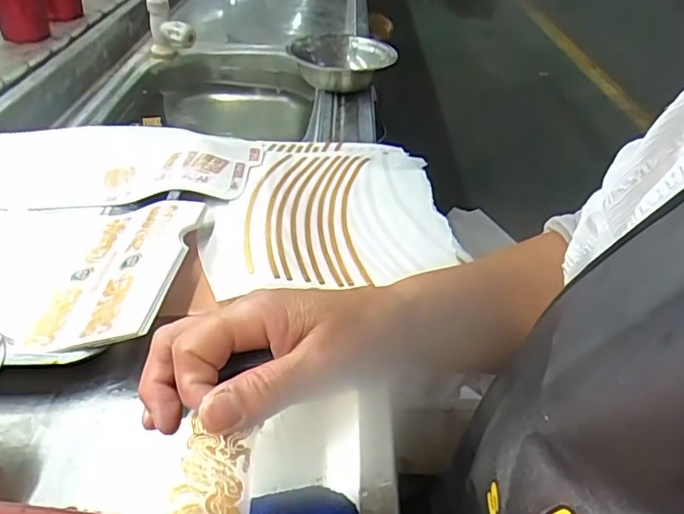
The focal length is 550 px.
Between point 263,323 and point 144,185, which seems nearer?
point 263,323

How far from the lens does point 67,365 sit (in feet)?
1.285

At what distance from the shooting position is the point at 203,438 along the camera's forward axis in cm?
23.5

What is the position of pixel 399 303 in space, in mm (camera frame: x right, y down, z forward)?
(29, 24, 282)

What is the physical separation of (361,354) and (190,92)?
0.840 m

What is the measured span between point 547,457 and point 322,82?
2.295 ft

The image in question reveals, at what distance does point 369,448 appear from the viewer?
339mm

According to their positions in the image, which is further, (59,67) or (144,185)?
(59,67)

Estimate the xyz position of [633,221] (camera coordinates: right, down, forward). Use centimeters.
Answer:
(13.8, -1.7, 26.2)

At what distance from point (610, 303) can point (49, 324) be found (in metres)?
0.390

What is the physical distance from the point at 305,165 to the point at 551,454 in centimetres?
47.7

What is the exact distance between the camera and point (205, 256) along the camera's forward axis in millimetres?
516

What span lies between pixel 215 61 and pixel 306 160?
1.651 feet

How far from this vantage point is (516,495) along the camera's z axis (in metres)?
0.219

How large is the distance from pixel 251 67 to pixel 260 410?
35.60 inches

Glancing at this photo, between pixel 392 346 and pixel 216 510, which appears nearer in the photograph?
pixel 216 510

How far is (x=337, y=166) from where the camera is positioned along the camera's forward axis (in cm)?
63.2

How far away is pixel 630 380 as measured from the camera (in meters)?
0.179

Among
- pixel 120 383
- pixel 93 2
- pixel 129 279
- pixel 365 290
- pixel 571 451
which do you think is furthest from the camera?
pixel 93 2

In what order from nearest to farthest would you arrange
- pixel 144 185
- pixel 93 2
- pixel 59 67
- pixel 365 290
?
pixel 365 290
pixel 144 185
pixel 59 67
pixel 93 2

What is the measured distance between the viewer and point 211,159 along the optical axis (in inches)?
24.42

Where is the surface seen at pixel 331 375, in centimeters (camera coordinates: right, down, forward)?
(-0.5, 5.3, 24.7)

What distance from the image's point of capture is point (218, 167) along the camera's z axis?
0.611 metres
